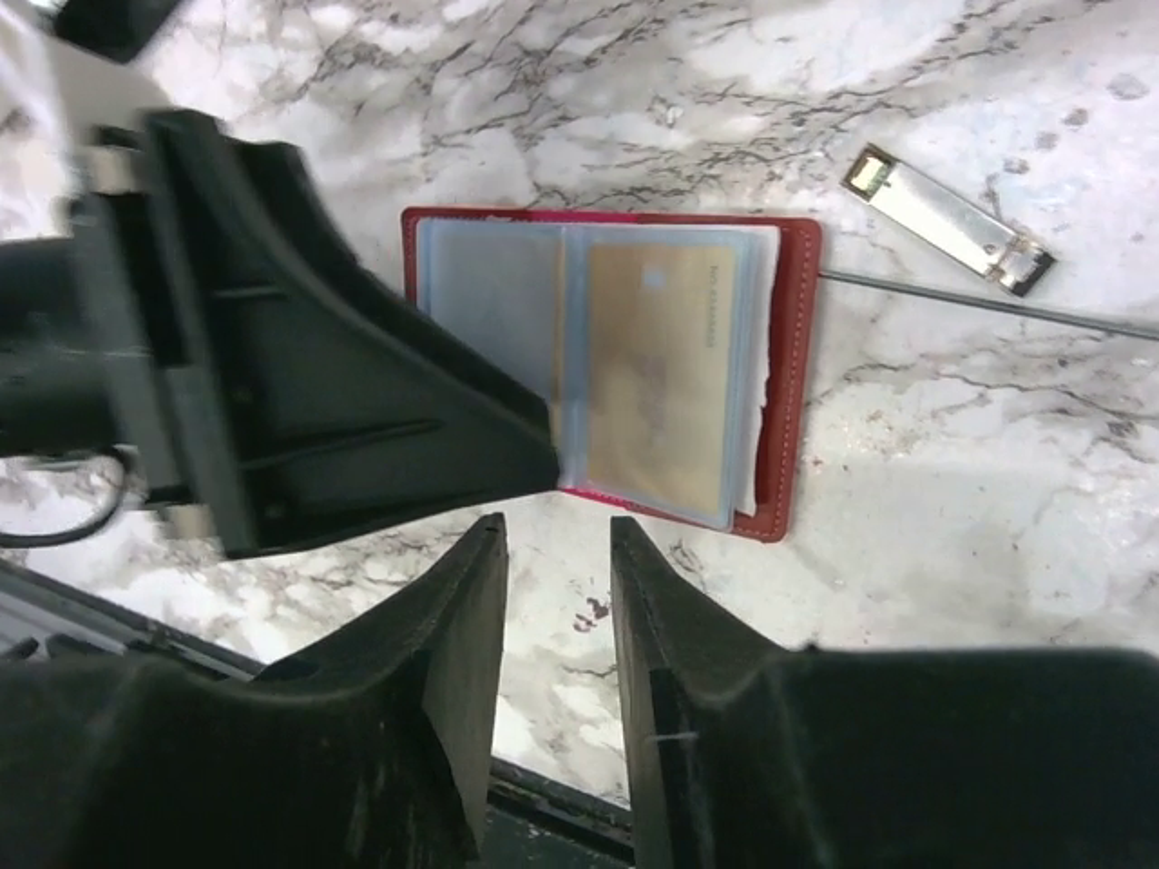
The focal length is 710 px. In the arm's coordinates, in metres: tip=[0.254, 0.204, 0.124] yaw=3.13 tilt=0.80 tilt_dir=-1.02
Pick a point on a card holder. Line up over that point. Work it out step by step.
Card holder: pixel (790, 388)
Where the gripper would land: (711, 440)
Gap right in the picture ≈ 0.023 m
Gap up in the picture ≈ 0.018 m
Picture right, in the arm's axes = (cos(yaw), sin(yaw)) = (cos(3.13), sin(3.13)) = (-1.000, 0.012)
Picture up, in the arm's axes = (-sin(yaw), cos(yaw)) = (-0.012, -1.000)
Move = gap right * picture right + gap up * picture up = 0.023 * (-1.000, 0.012) + 0.018 * (-0.012, -1.000) = (-0.023, -0.018) m
Goal = tip + move = (0.254, 0.204) + (-0.023, -0.018) = (0.231, 0.186) m
Length of the move = sqrt((-0.023)^2 + (-0.018)^2) = 0.029 m
Lined up before moving (within 0.02 m)? 0.029 >= 0.02, so no
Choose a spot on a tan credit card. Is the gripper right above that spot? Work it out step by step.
Tan credit card: pixel (660, 372)
Where the gripper would land: (711, 440)
Gap right in the picture ≈ -0.018 m
Gap up in the picture ≈ 0.022 m
Picture right, in the arm's axes = (cos(yaw), sin(yaw)) = (cos(3.13), sin(3.13)) = (-1.000, 0.012)
Picture up, in the arm's axes = (-sin(yaw), cos(yaw)) = (-0.012, -1.000)
Move = gap right * picture right + gap up * picture up = -0.018 * (-1.000, 0.012) + 0.022 * (-0.012, -1.000) = (0.018, -0.022) m
Goal = tip + move = (0.254, 0.204) + (0.018, -0.022) = (0.272, 0.182) m
Length of the move = sqrt(0.018^2 + (-0.022)^2) = 0.028 m
Lined up (within 0.02 m)? 0.028 >= 0.02, so no
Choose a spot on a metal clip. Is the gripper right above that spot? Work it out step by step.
Metal clip: pixel (946, 221)
Where the gripper would land: (711, 440)
Gap right in the picture ≈ 0.063 m
Gap up in the picture ≈ 0.066 m
Picture right, in the arm's axes = (cos(yaw), sin(yaw)) = (cos(3.13), sin(3.13)) = (-1.000, 0.012)
Picture up, in the arm's axes = (-sin(yaw), cos(yaw)) = (-0.012, -1.000)
Move = gap right * picture right + gap up * picture up = 0.063 * (-1.000, 0.012) + 0.066 * (-0.012, -1.000) = (-0.064, -0.065) m
Goal = tip + move = (0.254, 0.204) + (-0.064, -0.065) = (0.190, 0.139) m
Length of the move = sqrt((-0.064)^2 + (-0.065)^2) = 0.091 m
Lined up (within 0.02 m)? 0.091 >= 0.02, so no
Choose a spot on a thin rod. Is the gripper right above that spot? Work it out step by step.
Thin rod: pixel (996, 306)
Where the gripper would land: (711, 440)
Gap right in the picture ≈ 0.078 m
Gap up in the picture ≈ 0.043 m
Picture right, in the arm's axes = (cos(yaw), sin(yaw)) = (cos(3.13), sin(3.13)) = (-1.000, 0.012)
Picture up, in the arm's axes = (-sin(yaw), cos(yaw)) = (-0.012, -1.000)
Move = gap right * picture right + gap up * picture up = 0.078 * (-1.000, 0.012) + 0.043 * (-0.012, -1.000) = (-0.079, -0.042) m
Goal = tip + move = (0.254, 0.204) + (-0.079, -0.042) = (0.175, 0.162) m
Length of the move = sqrt((-0.079)^2 + (-0.042)^2) = 0.089 m
Lined up (within 0.02 m)? 0.089 >= 0.02, so no
